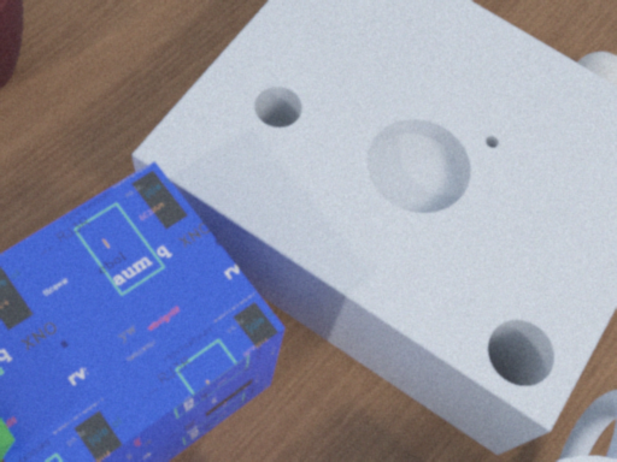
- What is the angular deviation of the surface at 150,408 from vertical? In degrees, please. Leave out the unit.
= 90
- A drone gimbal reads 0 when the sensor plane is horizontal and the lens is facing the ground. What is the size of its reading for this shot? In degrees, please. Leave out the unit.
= 23
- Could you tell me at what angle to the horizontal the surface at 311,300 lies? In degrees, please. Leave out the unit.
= 90
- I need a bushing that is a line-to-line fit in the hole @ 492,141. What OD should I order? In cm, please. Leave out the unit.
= 0.6
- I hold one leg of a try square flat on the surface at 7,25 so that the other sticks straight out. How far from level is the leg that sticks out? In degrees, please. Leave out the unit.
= 5
